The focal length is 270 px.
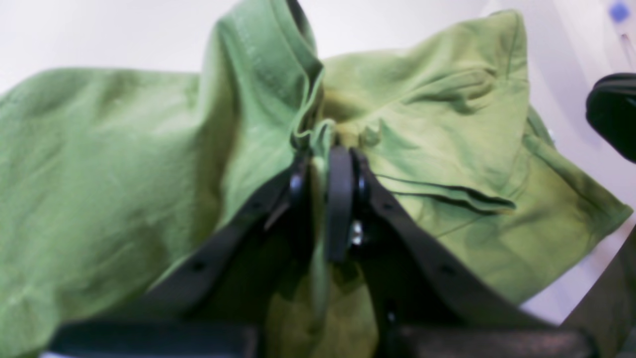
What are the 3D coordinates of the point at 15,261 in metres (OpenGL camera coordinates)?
(-0.134, -0.035, -0.114)

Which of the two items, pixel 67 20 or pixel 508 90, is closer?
pixel 67 20

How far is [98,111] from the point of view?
12.9 centimetres

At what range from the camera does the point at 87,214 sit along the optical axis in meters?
0.116

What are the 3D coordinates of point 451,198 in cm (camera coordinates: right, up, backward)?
(8.7, -1.1, -18.2)

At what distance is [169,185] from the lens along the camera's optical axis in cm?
12.5

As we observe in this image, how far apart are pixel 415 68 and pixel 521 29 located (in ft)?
0.428

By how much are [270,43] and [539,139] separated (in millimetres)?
245

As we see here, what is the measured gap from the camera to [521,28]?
0.251 meters

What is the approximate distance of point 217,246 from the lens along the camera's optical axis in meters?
0.068

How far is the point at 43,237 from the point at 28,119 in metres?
0.055

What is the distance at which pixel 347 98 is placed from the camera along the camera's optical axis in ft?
0.629

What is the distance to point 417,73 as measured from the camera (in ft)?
0.705

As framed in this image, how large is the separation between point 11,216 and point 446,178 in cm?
22.9

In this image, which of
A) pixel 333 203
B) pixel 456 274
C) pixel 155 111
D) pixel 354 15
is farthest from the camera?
pixel 354 15

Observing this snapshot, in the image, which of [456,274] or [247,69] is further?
[247,69]

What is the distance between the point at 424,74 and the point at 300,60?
0.122 m

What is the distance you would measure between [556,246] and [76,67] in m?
0.333

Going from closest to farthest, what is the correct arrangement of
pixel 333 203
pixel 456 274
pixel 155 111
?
1. pixel 456 274
2. pixel 333 203
3. pixel 155 111

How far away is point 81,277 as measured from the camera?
114 millimetres

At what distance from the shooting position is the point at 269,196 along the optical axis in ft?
0.295

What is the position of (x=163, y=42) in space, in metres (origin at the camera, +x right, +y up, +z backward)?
(-0.096, 0.084, -0.161)
